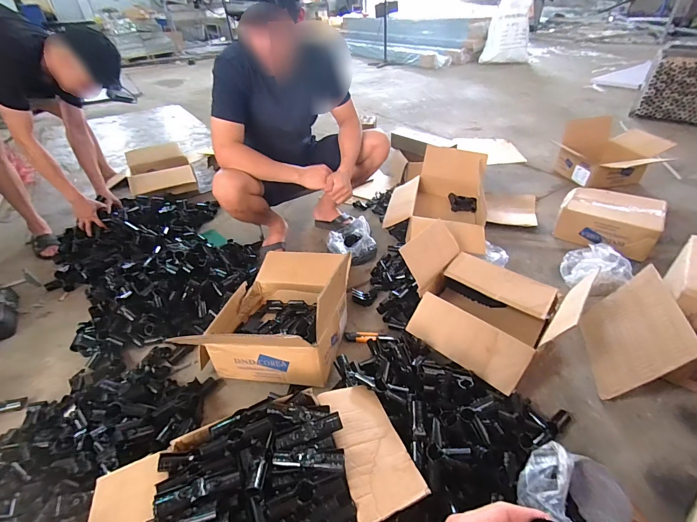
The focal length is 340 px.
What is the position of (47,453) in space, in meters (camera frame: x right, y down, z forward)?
(-0.653, 0.418, 0.734)

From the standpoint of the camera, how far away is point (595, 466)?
0.651 metres

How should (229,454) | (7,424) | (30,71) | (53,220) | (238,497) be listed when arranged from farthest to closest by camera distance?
(53,220), (30,71), (7,424), (229,454), (238,497)

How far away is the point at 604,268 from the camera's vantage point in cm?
114.4

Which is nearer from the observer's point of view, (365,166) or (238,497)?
(238,497)

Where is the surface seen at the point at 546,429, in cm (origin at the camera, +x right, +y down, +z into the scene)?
(46.0, 39.2, 78.4)

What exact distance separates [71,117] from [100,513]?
160.4 cm

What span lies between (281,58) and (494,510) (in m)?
1.165

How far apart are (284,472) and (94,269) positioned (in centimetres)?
119.9

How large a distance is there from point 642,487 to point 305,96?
142.0cm

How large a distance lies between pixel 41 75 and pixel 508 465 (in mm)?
2096

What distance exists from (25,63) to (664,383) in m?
2.433

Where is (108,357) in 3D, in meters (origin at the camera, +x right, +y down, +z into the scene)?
(-0.717, 0.289, 1.013)

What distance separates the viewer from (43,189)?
1.932 metres

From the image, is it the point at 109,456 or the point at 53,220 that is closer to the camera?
the point at 109,456

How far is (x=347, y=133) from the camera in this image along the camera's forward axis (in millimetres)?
1324

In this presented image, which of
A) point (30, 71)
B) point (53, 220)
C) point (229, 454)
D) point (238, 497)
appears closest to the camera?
point (238, 497)

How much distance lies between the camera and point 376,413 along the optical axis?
0.744m

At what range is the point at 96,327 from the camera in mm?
1063

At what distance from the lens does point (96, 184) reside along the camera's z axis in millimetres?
1558

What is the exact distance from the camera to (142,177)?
1747 mm

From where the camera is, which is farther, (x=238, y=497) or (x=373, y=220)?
(x=373, y=220)

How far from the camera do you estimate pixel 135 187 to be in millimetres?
1764
